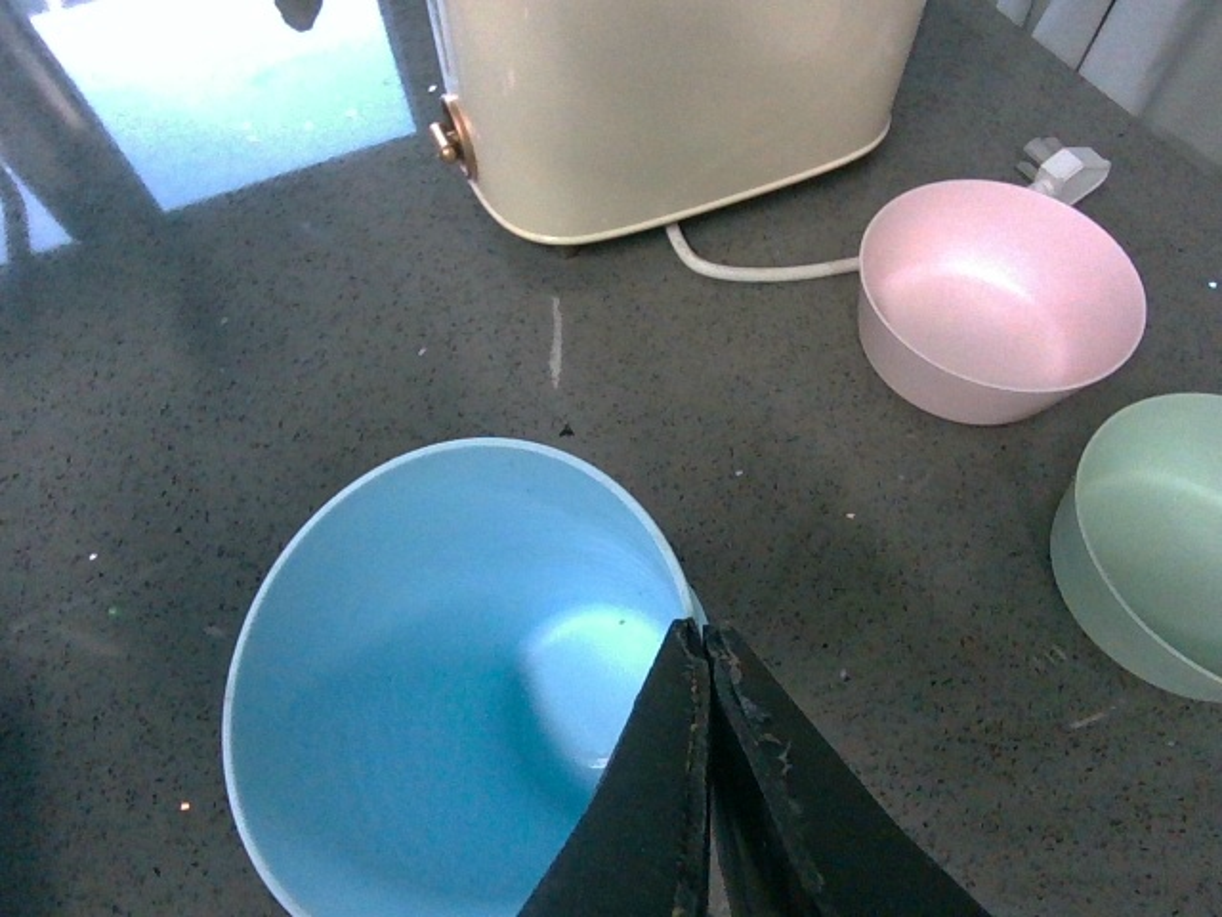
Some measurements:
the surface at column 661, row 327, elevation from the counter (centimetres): 0
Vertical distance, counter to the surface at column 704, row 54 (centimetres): 10
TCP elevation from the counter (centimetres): 19
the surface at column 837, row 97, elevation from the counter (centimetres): 6
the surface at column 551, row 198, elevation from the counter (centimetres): 4
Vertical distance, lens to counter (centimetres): 29
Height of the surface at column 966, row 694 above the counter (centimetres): 0
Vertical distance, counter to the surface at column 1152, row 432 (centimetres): 3
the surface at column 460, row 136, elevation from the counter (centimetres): 5
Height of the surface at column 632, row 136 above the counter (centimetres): 7
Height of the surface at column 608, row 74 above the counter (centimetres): 10
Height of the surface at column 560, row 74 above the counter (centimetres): 10
